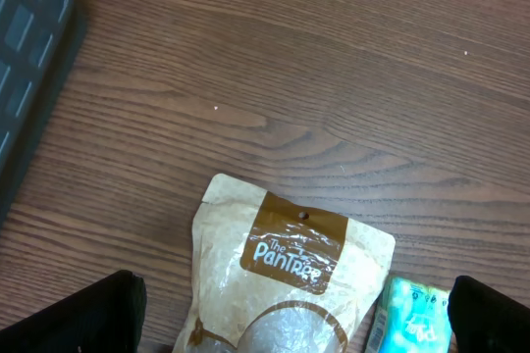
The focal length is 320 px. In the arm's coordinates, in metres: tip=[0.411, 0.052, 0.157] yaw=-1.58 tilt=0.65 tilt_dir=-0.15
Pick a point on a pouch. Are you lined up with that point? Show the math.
Pouch: at (285, 244)
Where the gripper would land, going straight down: (273, 258)
Offset right in the image ≈ 0.009 m
Offset up in the image ≈ 0.010 m
Image right, in the arm's axes = (cos(yaw), sin(yaw)) = (cos(-1.58), sin(-1.58)) = (-0.009, -1.000)
Image up, in the arm's axes = (-sin(yaw), cos(yaw)) = (1.000, -0.009)
Move = offset right × image right + offset up × image up = 0.009 × (-0.009, -1.000) + 0.010 × (1.000, -0.009) = (0.010, -0.009) m
Target = tip + move = (0.411, 0.052) + (0.010, -0.009) = (0.421, 0.043) m
Length of the move = √(0.010² + (-0.009)²) = 0.013 m
Lined up (within 0.02 m)? 0.013 < 0.02, so yes
